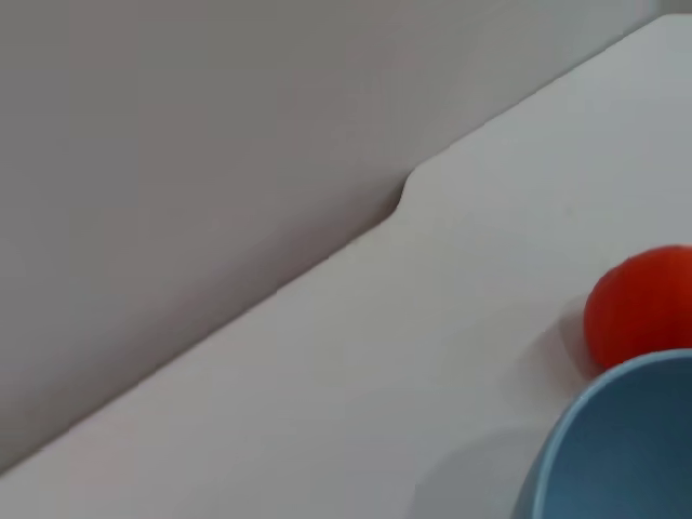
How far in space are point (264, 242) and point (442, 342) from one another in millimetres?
115

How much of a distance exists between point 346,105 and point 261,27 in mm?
81

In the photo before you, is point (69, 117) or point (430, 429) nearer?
point (69, 117)

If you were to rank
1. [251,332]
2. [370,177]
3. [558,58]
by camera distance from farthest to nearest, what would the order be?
[558,58] → [370,177] → [251,332]

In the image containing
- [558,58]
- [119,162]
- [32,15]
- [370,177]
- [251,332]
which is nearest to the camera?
[32,15]

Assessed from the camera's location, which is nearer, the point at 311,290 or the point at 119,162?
the point at 119,162

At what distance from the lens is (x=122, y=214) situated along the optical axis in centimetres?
29.5

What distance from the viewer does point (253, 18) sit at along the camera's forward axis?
11.53 inches

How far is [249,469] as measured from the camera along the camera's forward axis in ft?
0.953

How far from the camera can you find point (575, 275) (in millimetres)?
376

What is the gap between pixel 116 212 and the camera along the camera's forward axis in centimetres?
29.2

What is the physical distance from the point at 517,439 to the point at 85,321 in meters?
0.206

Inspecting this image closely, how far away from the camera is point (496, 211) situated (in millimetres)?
418

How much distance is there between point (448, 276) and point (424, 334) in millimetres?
47

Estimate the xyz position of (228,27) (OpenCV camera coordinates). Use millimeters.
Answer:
(-47, -101, 286)

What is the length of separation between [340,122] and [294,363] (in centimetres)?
13.7

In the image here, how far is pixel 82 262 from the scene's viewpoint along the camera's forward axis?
29.2 centimetres

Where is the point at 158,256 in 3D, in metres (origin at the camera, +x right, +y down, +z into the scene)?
(-0.088, -0.003, 0.322)

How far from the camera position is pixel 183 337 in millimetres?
365

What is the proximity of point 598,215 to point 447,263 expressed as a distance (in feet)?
0.354

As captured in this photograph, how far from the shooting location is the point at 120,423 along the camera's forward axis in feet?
1.012

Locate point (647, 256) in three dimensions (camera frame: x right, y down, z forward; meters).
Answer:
(0.140, -0.003, 0.301)

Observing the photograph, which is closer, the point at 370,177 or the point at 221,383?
the point at 221,383
